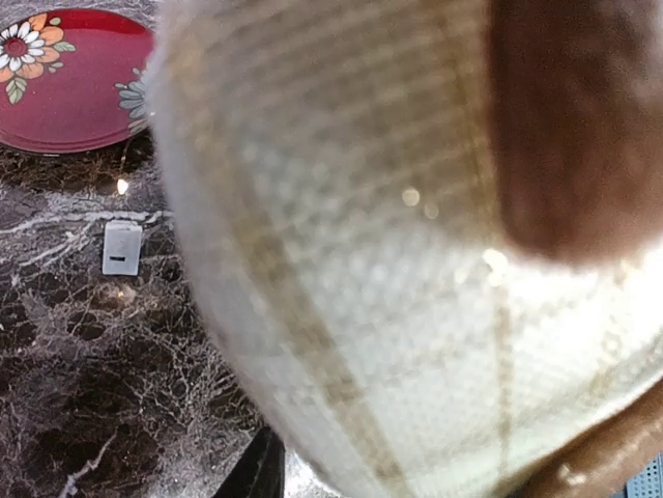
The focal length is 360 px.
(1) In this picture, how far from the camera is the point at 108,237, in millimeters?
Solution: The point at 108,237 appears at a camera distance of 171 millimeters.
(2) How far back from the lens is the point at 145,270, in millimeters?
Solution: The distance from the camera to the point at 145,270 is 177 millimeters.
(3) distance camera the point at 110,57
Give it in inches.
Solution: In camera coordinates, the point at 110,57 has a depth of 8.2 inches.
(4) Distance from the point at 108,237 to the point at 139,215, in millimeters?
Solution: Between the point at 139,215 and the point at 108,237, the distance is 24 millimeters.
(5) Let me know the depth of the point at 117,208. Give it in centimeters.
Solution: The point at 117,208 sits 18.1 centimeters from the camera.
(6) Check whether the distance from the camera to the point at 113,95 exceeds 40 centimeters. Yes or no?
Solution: no
